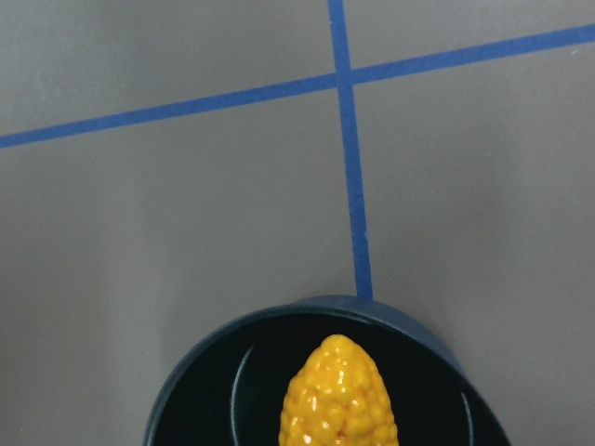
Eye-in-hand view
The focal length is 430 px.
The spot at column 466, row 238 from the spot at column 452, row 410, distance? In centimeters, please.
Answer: approximately 10 cm
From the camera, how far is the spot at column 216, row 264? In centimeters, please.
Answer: approximately 30 cm
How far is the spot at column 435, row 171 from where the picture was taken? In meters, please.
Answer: approximately 0.26 m
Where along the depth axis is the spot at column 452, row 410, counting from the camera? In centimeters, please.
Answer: approximately 25 cm
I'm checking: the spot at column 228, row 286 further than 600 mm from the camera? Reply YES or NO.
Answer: NO
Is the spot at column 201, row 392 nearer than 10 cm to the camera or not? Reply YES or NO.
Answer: NO
